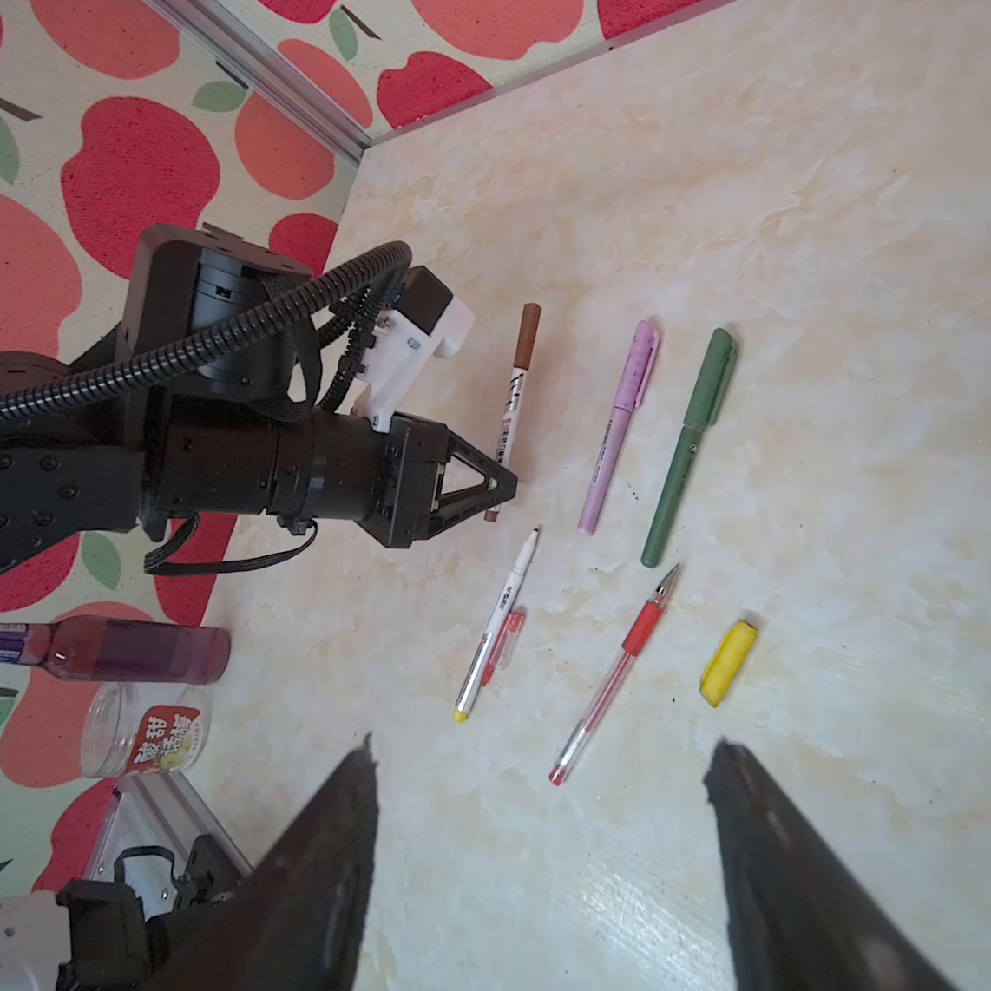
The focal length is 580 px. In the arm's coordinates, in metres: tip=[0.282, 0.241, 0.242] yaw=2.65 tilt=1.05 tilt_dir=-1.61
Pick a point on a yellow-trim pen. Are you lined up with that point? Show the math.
Yellow-trim pen: at (496, 623)
Spot straight below the gripper: (848, 745)
Error right in the image ≈ -0.202 m
Error up in the image ≈ 0.070 m
Image right, in the arm's axes = (cos(yaw), sin(yaw)) = (cos(2.65), sin(2.65)) = (-0.882, 0.472)
Image up, in the arm's axes = (-sin(yaw), cos(yaw)) = (-0.472, -0.882)
Move = error right * image right + error up * image up = -0.202 * (-0.882, 0.472) + 0.070 * (-0.472, -0.882) = (0.145, -0.157) m
Goal = tip + move = (0.282, 0.241) + (0.145, -0.157) = (0.427, 0.084) m
Length of the move = sqrt(0.145^2 + (-0.157)^2) = 0.214 m
Lined up (within 0.02 m)? 0.214 >= 0.02, so no
